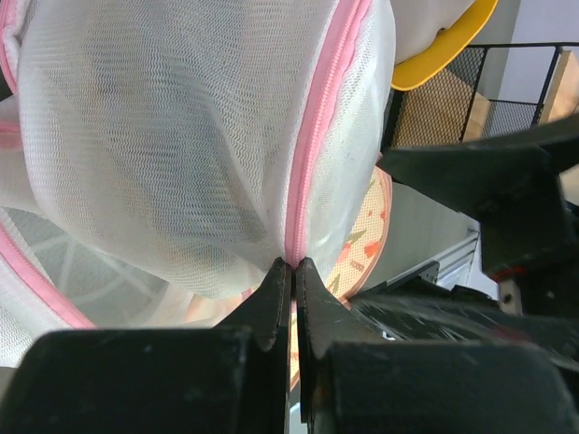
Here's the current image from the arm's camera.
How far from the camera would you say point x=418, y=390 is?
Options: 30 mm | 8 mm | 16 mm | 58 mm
30 mm
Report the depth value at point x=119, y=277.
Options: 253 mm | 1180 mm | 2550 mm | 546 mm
253 mm
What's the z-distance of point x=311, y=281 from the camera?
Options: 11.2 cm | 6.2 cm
11.2 cm
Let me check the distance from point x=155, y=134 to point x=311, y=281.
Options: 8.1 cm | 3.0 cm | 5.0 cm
8.1 cm
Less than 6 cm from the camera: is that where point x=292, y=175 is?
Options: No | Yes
No
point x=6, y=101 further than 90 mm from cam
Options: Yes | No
Yes
